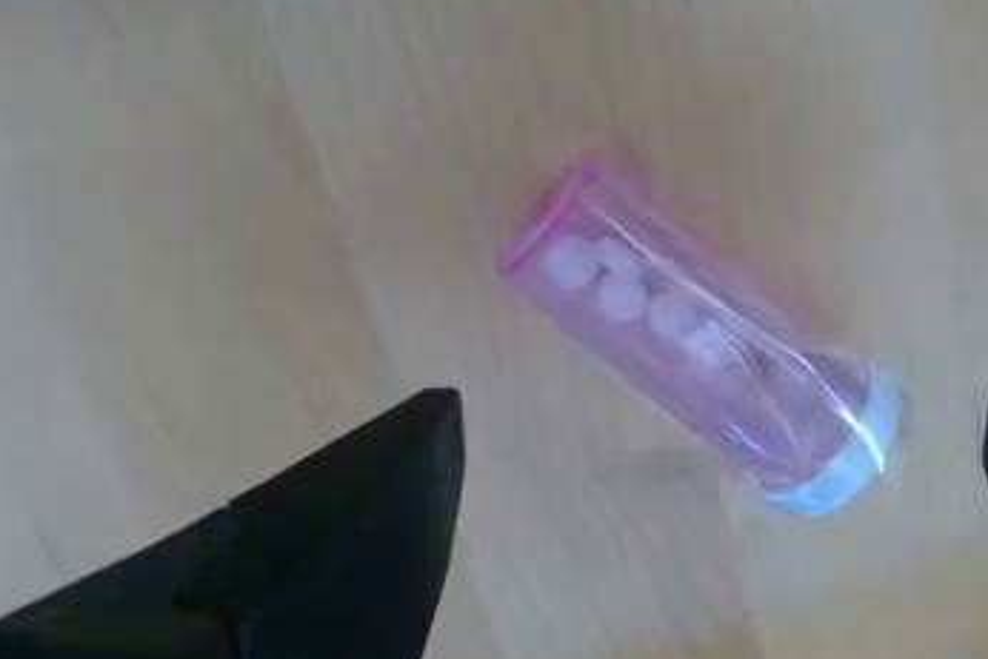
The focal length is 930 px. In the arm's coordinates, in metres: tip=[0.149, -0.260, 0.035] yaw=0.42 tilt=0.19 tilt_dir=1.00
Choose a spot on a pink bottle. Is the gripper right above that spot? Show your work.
Pink bottle: pixel (789, 400)
Where the gripper would land: (646, 331)
Offset right in the image ≈ 0.026 m
Offset up in the image ≈ -0.014 m
Image right, in the arm's axes = (cos(yaw), sin(yaw)) = (cos(0.42), sin(0.42)) = (0.913, 0.408)
Image up, in the arm's axes = (-sin(yaw), cos(yaw)) = (-0.408, 0.913)
Move = offset right × image right + offset up × image up = 0.026 × (0.913, 0.408) + (-0.014) × (-0.408, 0.913) = (0.029, -0.002) m
Target = tip + move = (0.149, -0.260) + (0.029, -0.002) = (0.178, -0.262) m
Distance to move = √(0.029² + (-0.002)²) = 0.029 m
Lined up (within 0.02 m)? 0.029 ≥ 0.02, so no
